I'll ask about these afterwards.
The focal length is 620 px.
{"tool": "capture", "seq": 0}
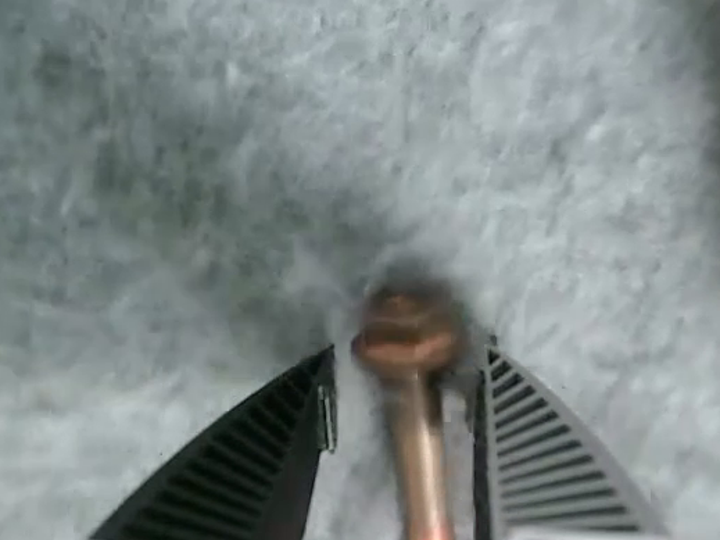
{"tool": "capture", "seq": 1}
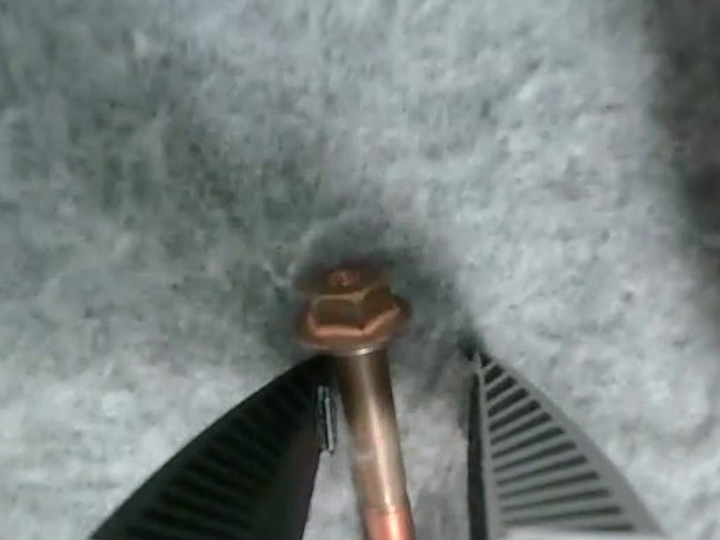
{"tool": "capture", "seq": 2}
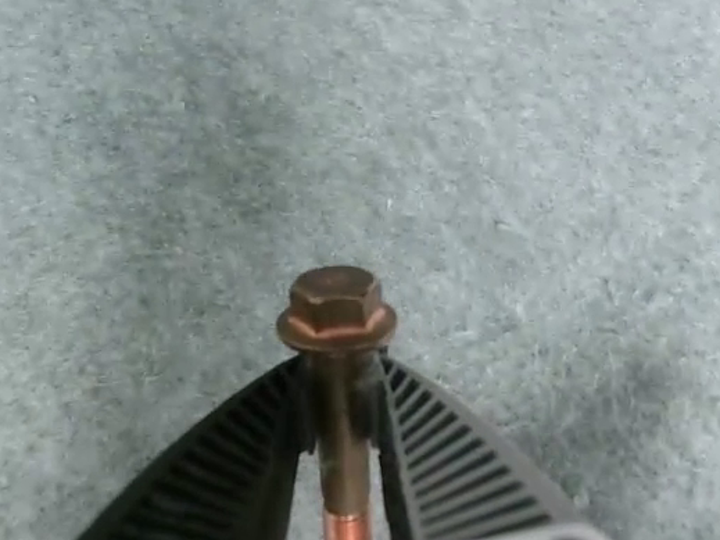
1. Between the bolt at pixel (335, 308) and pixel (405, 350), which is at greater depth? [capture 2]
pixel (405, 350)
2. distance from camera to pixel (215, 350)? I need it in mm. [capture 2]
292
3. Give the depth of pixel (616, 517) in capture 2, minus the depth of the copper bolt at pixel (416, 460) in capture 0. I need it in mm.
186
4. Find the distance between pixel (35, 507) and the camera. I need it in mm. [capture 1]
125
